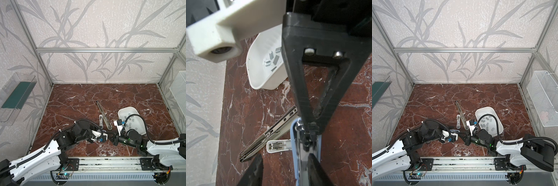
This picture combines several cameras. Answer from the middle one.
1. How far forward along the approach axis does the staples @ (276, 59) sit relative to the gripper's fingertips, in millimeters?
The forward distance from the fingertips along the gripper's axis to the staples @ (276, 59) is 327 mm.
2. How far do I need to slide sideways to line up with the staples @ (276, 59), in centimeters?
Lining my fingers up with the staples @ (276, 59) takes a sideways move of 2 cm left.
